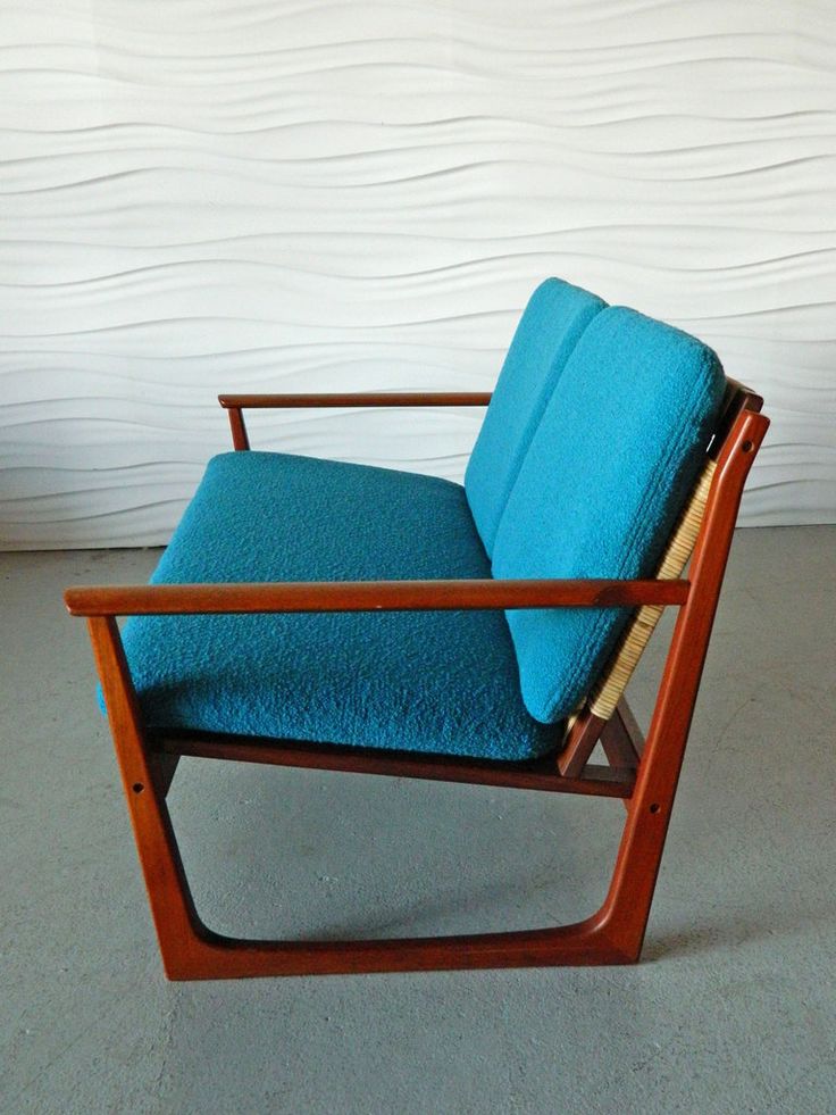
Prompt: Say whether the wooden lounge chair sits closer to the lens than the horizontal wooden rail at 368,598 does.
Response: No.

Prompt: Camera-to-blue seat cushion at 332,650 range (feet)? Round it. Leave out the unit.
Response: 6

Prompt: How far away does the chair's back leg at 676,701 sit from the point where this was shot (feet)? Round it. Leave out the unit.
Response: 5

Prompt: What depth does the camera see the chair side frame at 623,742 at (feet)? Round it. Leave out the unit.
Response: 6

